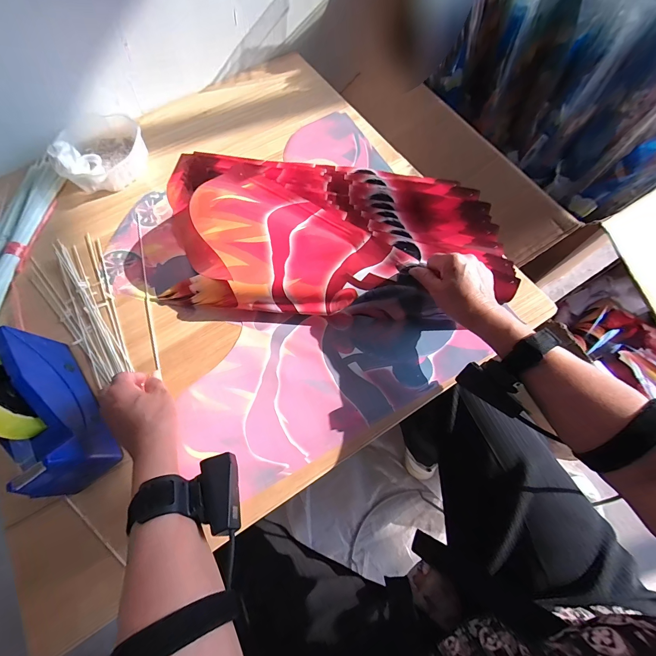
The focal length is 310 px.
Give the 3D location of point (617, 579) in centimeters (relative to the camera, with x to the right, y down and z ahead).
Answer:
(29.2, 25.4, 31.3)

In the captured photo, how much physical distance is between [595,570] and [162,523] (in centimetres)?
42.7

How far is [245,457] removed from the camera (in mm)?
394

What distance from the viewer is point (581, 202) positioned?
1.862 feet

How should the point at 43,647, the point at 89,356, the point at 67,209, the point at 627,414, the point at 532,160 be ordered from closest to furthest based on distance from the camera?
1. the point at 627,414
2. the point at 43,647
3. the point at 89,356
4. the point at 67,209
5. the point at 532,160

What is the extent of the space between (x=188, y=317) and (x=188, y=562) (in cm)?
32.2

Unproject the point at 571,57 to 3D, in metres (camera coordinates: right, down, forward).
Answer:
(0.477, -0.530, 0.607)

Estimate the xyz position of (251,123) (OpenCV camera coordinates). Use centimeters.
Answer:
(-15.1, -40.5, 61.3)

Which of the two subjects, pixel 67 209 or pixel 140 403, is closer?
pixel 140 403

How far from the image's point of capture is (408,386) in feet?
1.386

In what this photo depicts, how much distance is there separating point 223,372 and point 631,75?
2.802ft

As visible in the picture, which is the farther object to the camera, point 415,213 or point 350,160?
point 350,160

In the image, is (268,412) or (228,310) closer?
(268,412)

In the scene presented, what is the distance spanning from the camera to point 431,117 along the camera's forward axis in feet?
2.159

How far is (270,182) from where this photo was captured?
50.6 centimetres

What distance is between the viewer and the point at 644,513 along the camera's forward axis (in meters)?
0.254

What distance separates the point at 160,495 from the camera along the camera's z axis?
277 mm

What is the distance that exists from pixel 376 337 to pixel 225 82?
2.147 ft

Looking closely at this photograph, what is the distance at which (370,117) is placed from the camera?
2.452 ft

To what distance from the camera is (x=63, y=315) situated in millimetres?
478

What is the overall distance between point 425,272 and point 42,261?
617mm

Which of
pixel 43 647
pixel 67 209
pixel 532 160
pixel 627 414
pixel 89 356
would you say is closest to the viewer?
pixel 627 414

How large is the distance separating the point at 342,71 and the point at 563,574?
100.3 cm
